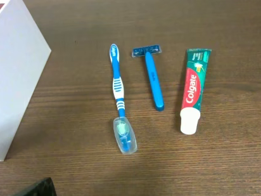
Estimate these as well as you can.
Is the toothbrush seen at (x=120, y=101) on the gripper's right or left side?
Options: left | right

left

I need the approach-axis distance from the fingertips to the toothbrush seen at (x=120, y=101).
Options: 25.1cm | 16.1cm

16.1cm

